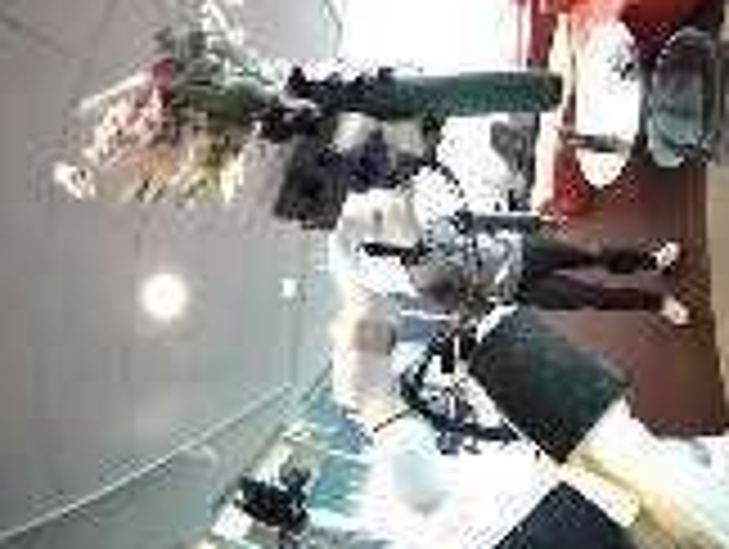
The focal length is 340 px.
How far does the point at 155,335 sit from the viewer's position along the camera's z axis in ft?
5.786

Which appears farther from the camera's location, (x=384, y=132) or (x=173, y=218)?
(x=173, y=218)

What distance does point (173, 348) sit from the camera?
6.282ft

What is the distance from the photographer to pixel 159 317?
1.789 m

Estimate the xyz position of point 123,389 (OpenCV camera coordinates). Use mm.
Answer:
(-1273, 642, 1553)

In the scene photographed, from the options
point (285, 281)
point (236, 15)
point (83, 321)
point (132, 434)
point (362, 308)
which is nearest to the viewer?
point (362, 308)

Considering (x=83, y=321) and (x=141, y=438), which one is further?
(x=141, y=438)

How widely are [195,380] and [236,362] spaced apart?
1.490 ft

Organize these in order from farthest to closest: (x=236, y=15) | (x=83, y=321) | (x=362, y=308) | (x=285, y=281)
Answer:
(x=285, y=281) > (x=236, y=15) > (x=83, y=321) > (x=362, y=308)

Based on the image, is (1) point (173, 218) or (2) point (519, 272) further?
(1) point (173, 218)

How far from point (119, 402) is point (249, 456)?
5.282 ft

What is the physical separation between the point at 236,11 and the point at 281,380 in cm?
322.2

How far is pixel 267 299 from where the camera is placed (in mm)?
2938

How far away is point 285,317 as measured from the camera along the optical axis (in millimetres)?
3278

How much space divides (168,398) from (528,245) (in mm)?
2208

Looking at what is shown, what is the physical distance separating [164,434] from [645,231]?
320.5 centimetres

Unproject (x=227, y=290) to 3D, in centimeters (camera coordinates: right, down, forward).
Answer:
(-99.2, 12.9, 237.7)

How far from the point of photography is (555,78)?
210mm

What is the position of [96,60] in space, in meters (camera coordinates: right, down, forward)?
(-1.266, -0.943, 1.118)

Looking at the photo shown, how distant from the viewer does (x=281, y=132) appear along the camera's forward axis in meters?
0.295

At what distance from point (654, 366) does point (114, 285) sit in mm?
2872

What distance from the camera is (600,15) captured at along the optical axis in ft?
4.189

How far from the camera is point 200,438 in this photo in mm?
2164
